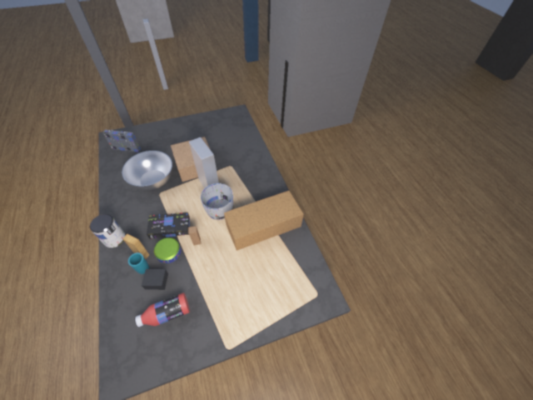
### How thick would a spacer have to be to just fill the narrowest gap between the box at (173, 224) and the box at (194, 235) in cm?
2.7

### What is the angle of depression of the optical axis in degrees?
53

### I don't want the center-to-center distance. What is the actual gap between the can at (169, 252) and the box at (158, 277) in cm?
3.4

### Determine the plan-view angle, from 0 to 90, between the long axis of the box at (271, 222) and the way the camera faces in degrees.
65

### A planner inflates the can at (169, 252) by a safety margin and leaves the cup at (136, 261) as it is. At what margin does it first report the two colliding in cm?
3.0

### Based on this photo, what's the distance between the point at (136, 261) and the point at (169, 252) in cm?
10.8

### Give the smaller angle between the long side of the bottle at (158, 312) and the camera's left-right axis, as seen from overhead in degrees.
23

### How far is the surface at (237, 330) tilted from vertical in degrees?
90

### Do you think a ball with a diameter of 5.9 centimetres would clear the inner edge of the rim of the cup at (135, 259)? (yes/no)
No.

